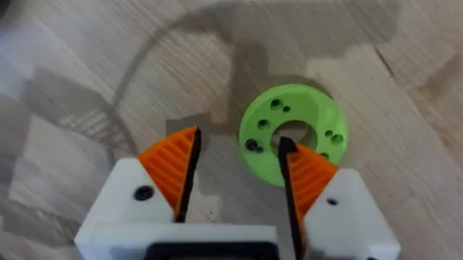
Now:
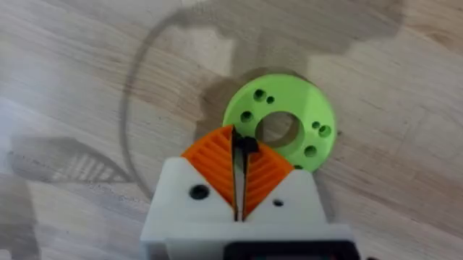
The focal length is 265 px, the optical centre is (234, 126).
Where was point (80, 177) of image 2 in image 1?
[88, 131]
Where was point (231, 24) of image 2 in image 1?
[292, 59]
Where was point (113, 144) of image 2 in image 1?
[135, 115]
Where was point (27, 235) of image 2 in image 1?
[5, 164]
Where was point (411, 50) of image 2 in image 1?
[420, 142]
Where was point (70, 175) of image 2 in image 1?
[79, 125]
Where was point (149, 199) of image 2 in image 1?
hidden
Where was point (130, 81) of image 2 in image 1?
[180, 67]
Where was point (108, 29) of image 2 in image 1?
[183, 13]
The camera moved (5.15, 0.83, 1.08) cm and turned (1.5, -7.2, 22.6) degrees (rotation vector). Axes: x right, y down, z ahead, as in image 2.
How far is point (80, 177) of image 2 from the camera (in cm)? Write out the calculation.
In image 1: (88, 131)
Lens distortion: small
With the camera's turn undone = (88, 131) rotated by (-1.5, 7.2, -22.6) degrees = (141, 184)
Shift in x = 141 - 80 = 61 px
Pixels from centre = 141 - 234 = -93 px
Depth = (focal length × move right - pixels from centre × move ahead) / shift = (265 × 5.15 - (-93) × 1.08) / 61 = (1364.75 - (-100.44)) / 61 = 1465.19 / 61 = 24.0 cm
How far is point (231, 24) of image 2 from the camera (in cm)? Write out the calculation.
In image 1: (292, 59)
Lens distortion: small
With the camera's turn undone = (292, 59) rotated by (-1.5, 7.2, -22.6) degrees = (297, 40)
Shift in x = 297 - 231 = 66 px
Pixels from centre = 297 - 234 = 63 px
Depth = (focal length × move right - pixels from centre × move ahead) / shift = (265 × 5.15 - 63 × 1.08) / 66 = (1364.75 - 68.04) / 66 = 1296.71 / 66 = 19.6 cm
